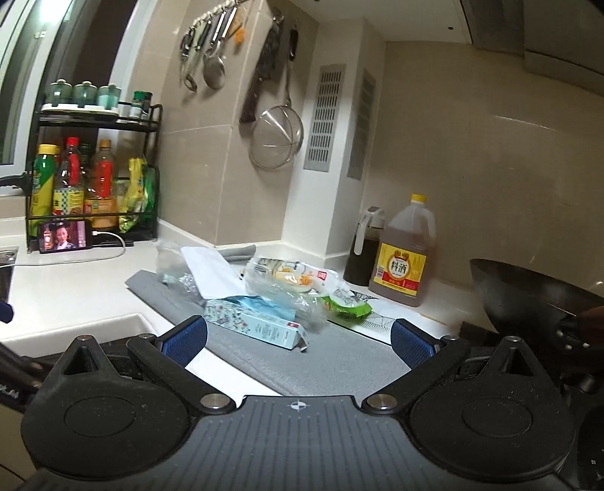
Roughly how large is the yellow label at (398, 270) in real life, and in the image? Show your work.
True size ≈ 9.1 cm
Edges: (393, 289), (405, 250)
Size in the image = √((405 − 393)² + (289 − 250)²) = 41 px
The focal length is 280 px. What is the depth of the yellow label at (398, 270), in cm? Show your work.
Distance = focal length × true size ÷ size in the image = 280 × 9.1 ÷ 41 = 62.1 cm
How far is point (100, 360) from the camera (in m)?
0.06
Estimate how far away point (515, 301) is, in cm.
25.4
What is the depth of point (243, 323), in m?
0.36
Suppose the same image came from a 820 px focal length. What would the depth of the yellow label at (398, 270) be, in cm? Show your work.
Distance = focal length × true size ÷ size in the image = 820 × 9.1 ÷ 41 = 182.0 cm
